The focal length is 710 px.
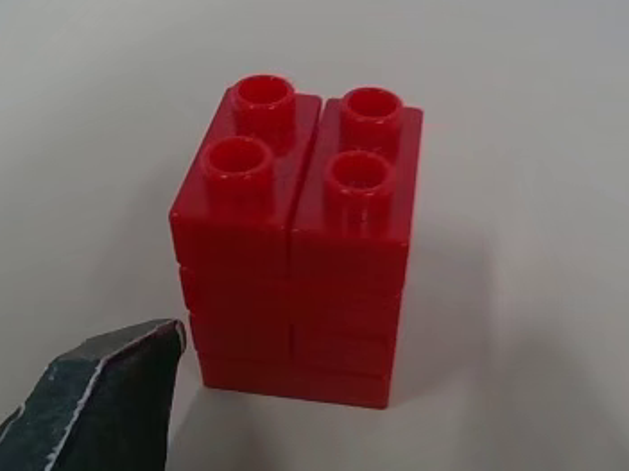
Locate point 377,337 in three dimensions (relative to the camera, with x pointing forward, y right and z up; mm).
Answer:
(103, 9, -15)

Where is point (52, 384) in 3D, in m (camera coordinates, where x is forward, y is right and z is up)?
(0.072, -0.026, -0.015)

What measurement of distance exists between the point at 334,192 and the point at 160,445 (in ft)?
0.129

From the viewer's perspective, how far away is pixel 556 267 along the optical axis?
0.443 ft

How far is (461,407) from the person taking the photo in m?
0.113

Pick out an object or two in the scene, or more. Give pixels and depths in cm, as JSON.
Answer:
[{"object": "red cube", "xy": [296, 248], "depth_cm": 9.3}]

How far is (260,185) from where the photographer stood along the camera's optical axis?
0.092m

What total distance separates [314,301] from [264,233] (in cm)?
1.3

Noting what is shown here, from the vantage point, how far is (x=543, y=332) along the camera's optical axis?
12.4cm

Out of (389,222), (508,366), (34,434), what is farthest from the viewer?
(508,366)

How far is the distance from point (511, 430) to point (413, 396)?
0.66 inches

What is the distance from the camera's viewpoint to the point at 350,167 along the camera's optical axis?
96 millimetres

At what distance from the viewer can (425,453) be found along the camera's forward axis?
10.8 cm

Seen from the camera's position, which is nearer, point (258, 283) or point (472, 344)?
point (258, 283)

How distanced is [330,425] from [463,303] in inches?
1.37

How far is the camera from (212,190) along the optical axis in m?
0.092

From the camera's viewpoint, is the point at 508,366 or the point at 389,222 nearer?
the point at 389,222

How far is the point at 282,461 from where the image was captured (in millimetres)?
108
